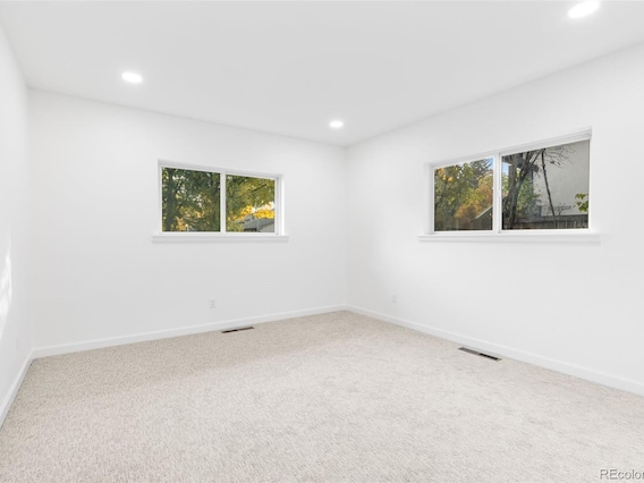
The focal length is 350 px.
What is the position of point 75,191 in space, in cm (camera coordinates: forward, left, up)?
(325, 237, 48)

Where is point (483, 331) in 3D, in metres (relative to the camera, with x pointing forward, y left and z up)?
(3.46, -1.57, -0.88)

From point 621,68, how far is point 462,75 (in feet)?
3.50

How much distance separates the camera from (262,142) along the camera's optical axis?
4.43 m

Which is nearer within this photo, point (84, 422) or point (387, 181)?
point (84, 422)

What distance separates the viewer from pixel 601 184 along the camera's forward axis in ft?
8.82

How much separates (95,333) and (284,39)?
318 cm

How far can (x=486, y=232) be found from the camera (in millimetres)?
3526

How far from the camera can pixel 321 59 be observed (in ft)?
8.73

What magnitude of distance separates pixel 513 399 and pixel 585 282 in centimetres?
112

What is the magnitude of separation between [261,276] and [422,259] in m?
1.98

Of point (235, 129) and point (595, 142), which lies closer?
point (595, 142)

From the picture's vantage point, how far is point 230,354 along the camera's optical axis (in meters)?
3.24

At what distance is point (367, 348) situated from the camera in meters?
3.44

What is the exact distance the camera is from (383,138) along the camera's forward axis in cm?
456

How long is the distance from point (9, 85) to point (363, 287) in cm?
416

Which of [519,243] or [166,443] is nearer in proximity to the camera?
[166,443]

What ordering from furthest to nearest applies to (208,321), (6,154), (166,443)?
(208,321) → (6,154) → (166,443)

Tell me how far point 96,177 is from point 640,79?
455cm

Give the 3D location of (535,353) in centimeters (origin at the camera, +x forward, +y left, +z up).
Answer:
(307, -184, -96)

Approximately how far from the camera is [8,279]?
2.30m

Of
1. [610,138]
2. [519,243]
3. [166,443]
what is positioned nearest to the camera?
[166,443]

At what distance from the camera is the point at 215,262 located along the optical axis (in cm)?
409
